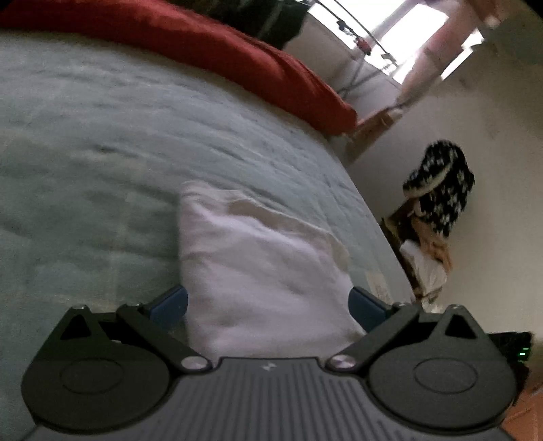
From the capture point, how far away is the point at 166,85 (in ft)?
1.225

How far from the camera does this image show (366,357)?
0.063 meters

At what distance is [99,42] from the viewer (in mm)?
329

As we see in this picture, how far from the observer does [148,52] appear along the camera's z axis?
0.424 m

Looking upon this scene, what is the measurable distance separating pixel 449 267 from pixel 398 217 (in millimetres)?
367

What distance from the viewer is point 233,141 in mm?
384

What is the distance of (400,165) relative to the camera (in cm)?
153.9

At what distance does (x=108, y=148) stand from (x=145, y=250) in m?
0.126

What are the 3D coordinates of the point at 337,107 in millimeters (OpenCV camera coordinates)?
(238, -428, 805)

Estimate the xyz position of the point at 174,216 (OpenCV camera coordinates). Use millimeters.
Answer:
(-88, -11, 223)

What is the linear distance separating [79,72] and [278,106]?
575 mm

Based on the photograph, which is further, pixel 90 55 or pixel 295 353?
pixel 90 55

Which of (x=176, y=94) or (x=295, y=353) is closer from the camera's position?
(x=295, y=353)

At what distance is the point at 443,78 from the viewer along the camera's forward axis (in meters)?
1.281

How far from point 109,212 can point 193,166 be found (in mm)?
129

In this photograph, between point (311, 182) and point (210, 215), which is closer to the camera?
point (210, 215)

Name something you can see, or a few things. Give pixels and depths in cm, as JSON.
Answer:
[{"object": "pale blue-green bedspread", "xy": [102, 170], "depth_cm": 19.5}, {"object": "long red bolster", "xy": [210, 58], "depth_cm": 52.5}, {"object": "white garment", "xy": [258, 265], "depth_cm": 22.5}]

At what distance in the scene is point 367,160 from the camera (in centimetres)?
178.9
